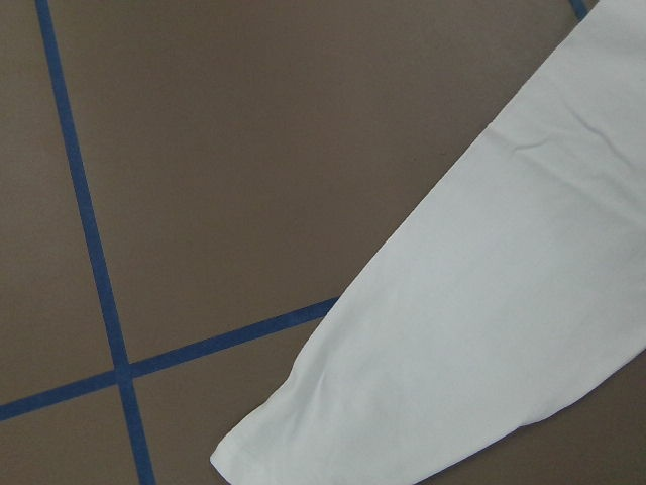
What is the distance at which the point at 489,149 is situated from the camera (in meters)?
0.340

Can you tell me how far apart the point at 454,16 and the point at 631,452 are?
331 millimetres

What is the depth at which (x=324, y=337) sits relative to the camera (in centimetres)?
31.2

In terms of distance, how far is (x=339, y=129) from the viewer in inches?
13.70

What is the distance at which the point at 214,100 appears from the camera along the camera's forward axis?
0.355 meters

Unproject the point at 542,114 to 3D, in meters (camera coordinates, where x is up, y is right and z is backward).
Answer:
(0.096, 0.162, -0.346)

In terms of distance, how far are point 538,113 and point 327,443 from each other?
276 millimetres

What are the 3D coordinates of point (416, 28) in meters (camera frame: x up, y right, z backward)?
(0.168, 0.072, -0.365)

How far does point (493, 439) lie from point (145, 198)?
0.937 feet

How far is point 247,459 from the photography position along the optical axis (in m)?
0.297

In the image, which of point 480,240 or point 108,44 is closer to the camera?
point 480,240

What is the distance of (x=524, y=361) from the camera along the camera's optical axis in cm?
30.8

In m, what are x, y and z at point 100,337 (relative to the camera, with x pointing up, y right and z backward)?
(-0.063, -0.152, -0.320)

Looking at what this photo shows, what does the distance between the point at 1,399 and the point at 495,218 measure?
0.358m

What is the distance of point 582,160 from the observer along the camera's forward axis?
33.9 centimetres

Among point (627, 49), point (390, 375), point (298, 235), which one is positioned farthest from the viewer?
point (627, 49)

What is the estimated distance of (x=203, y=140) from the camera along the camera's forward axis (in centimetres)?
34.9

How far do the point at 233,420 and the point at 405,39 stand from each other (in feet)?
1.000

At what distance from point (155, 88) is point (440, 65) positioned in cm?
21.8

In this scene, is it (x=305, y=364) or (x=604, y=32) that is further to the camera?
(x=604, y=32)

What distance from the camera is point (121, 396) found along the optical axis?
312 mm

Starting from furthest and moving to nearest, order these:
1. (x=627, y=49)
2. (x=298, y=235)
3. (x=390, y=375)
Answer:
1. (x=627, y=49)
2. (x=298, y=235)
3. (x=390, y=375)
